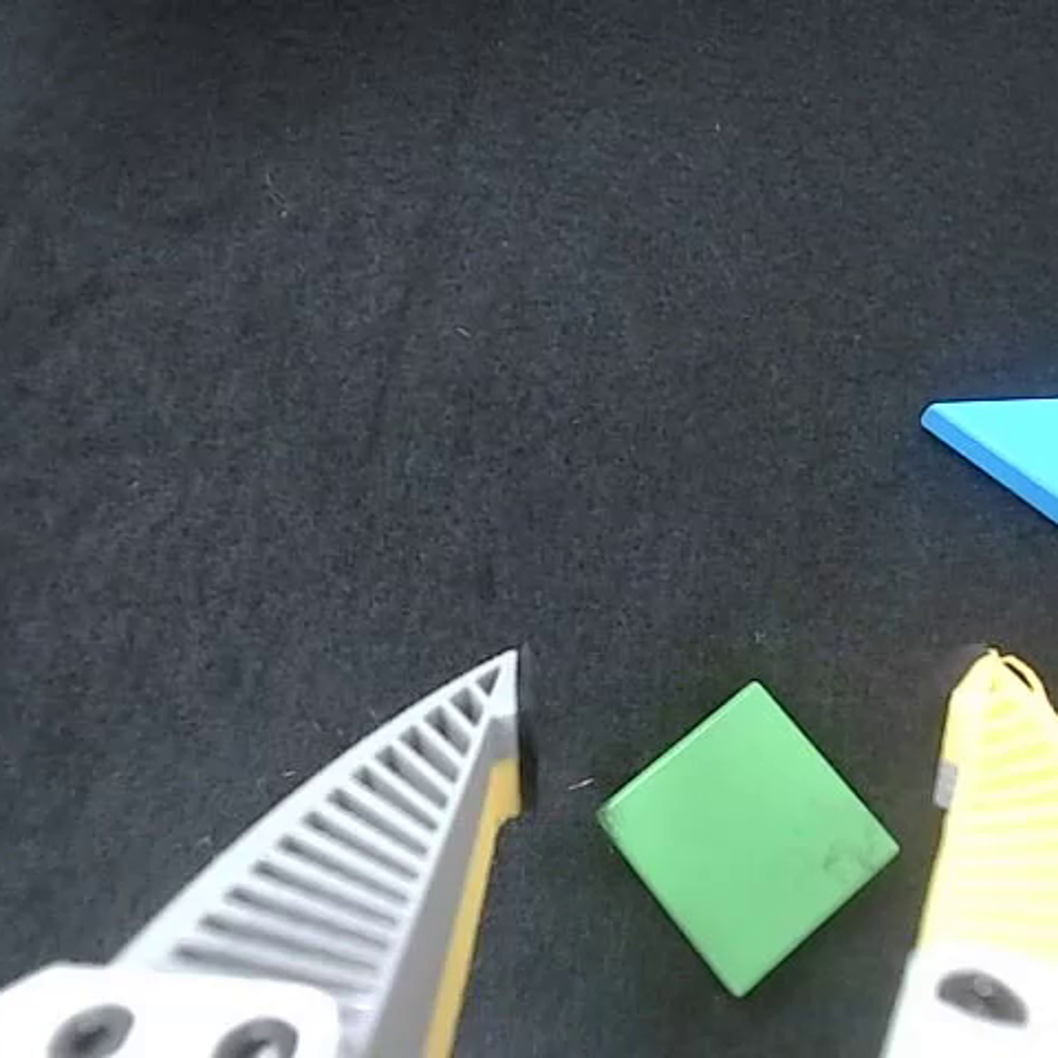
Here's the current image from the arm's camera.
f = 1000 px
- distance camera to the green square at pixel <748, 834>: 16.1 centimeters.
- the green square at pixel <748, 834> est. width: 3.5 centimeters.
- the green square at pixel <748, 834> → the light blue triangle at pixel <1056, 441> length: 9.3 centimeters.
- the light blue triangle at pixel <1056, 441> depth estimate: 18.7 centimeters.
